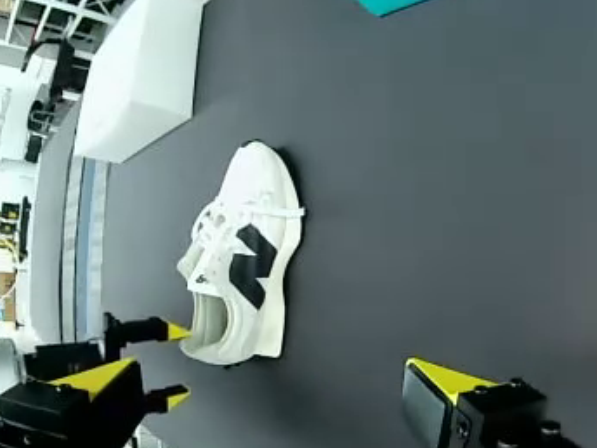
Prompt: narrower than 8.8 cm, the shoe near <245, 235>? Return JSON.
Response: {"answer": false}

